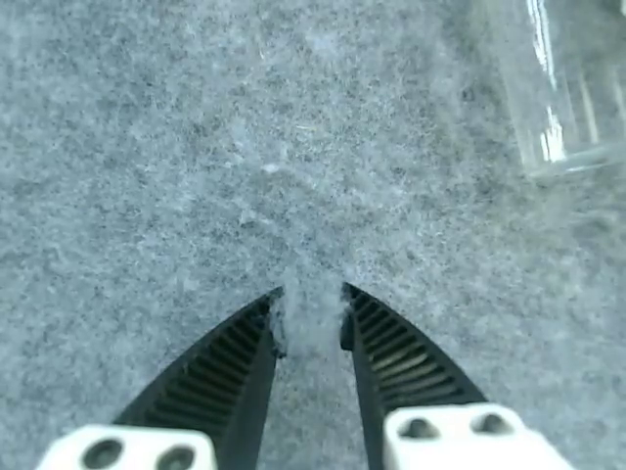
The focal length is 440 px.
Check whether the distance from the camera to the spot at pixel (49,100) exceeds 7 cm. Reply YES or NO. YES
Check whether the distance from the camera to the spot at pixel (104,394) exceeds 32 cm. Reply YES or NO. NO
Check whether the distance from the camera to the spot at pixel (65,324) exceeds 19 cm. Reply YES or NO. NO
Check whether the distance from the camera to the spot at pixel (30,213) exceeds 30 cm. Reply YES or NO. NO
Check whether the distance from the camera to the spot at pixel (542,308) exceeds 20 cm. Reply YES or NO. NO
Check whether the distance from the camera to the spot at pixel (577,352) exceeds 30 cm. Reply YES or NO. NO
